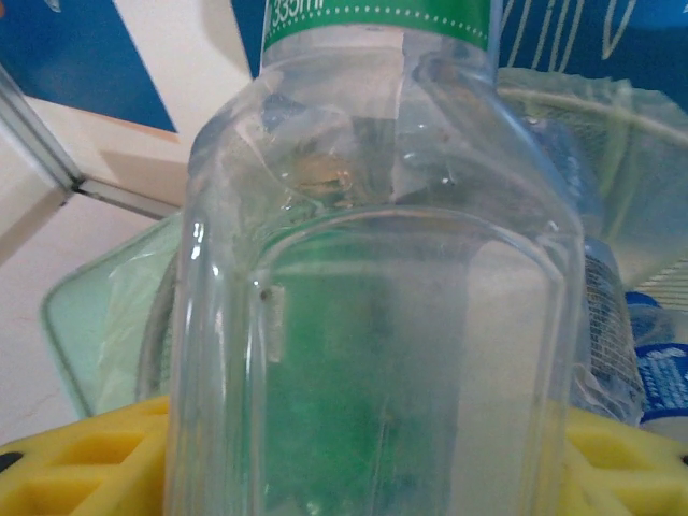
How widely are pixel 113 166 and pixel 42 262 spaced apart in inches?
6.22

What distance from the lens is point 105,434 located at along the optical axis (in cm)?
7.1

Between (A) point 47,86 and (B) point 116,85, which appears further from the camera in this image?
(A) point 47,86

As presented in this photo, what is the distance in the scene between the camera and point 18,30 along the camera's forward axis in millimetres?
439

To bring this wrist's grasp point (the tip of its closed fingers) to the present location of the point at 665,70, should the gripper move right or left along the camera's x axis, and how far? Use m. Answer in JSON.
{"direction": "right", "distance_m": 0.176}

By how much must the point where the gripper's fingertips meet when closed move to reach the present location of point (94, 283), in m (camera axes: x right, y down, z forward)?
(-0.240, -0.009, 0.310)

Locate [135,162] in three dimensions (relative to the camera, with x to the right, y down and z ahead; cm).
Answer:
(-27.2, -12.6, 55.5)

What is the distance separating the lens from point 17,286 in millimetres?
523

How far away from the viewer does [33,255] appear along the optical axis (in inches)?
21.71

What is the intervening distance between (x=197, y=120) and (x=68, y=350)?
25.0 centimetres

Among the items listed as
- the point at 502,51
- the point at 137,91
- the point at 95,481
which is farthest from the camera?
the point at 137,91

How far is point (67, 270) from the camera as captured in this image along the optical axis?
0.532 m

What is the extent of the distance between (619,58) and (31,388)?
586 mm

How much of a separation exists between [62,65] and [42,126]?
16.8cm

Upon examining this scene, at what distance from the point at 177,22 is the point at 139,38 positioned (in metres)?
0.058

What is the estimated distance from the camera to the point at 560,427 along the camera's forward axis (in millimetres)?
71

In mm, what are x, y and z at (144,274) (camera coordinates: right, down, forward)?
(-190, 16, 405)

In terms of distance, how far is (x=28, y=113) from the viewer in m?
0.559

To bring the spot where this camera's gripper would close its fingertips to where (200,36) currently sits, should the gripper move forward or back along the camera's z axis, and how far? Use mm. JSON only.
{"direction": "forward", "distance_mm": 252}

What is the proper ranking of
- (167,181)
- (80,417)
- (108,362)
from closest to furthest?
(80,417) → (108,362) → (167,181)

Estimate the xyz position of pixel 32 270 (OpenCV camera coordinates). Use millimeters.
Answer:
(-397, 16, 537)

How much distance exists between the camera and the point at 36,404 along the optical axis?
43.4 cm

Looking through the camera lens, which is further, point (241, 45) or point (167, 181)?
point (167, 181)

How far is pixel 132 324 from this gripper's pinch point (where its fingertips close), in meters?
0.342

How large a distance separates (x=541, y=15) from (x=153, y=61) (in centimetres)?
33.3

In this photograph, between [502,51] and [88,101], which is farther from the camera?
[88,101]

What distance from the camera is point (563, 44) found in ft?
0.790
